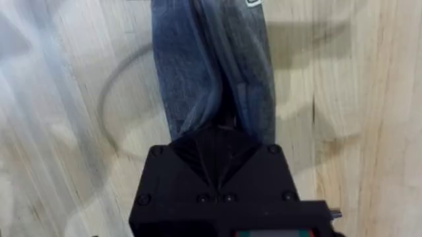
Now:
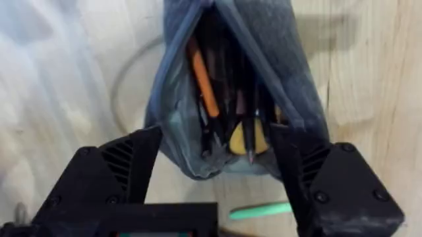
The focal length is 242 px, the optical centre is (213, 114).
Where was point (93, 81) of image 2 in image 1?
[71, 98]
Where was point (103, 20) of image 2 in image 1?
[81, 36]
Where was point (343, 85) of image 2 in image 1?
[329, 100]
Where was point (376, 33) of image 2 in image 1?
[359, 48]
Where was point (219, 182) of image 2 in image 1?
hidden
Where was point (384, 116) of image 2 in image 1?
[371, 130]
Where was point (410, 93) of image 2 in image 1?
[396, 108]
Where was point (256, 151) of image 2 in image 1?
hidden
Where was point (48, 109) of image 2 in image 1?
[24, 127]
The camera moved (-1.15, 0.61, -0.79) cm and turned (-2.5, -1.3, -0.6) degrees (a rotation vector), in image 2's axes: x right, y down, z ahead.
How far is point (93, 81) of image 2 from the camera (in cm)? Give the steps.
In image 1: (71, 98)
Lens distortion: small
With the camera's turn undone = (71, 98) rotated by (2.5, 1.3, 0.6) degrees = (78, 86)
Parallax in x = 78 − 93 = -15 px
Pixels from centre = 78 − 213 = -135 px
Depth = (focal length × move right − pixels from centre × move ahead) / parallax = (242 × (-1.15) − (-135) × (-0.79)) / (-15) = (-278.3 − 106.65) / (-15) = -384.95 / (-15) = 25.7 cm
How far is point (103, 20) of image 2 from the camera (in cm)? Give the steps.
In image 1: (81, 36)
Lens distortion: small
With the camera's turn undone = (81, 36) rotated by (2.5, 1.3, 0.6) degrees = (87, 24)
Parallax in x = 87 − 103 = -16 px
Pixels from centre = 87 − 213 = -126 px
Depth = (focal length × move right − pixels from centre × move ahead) / parallax = (242 × (-1.15) − (-126) × (-0.79)) / (-16) = (-278.3 − 99.54) / (-16) = -377.84 / (-16) = 23.6 cm
